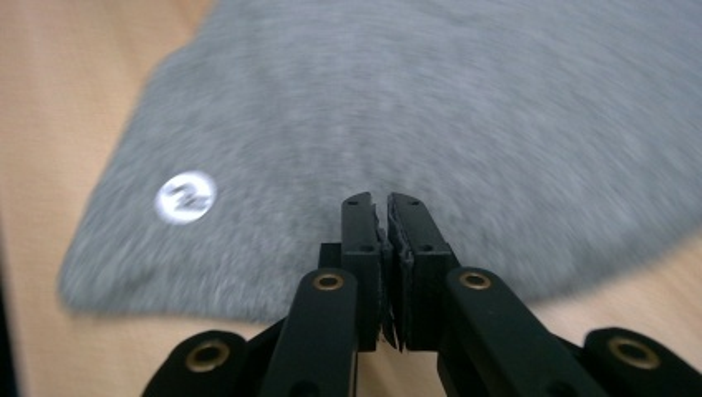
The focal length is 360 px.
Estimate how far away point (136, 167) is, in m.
0.126
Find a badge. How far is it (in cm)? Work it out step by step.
Pixel: (186, 197)
Opposite edges: (158, 211), (213, 184)
Span in pixels = √((213 − 158)² + (211 − 184)²) = 61 px
Physical span ≈ 2.0 cm
Distance = focal length × physical span / span in pixels = 360 × 2.0 / 61 = 11.8 cm
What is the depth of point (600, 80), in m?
0.139
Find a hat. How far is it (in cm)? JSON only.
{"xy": [497, 124], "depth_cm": 13.1}
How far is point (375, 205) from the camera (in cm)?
9.6
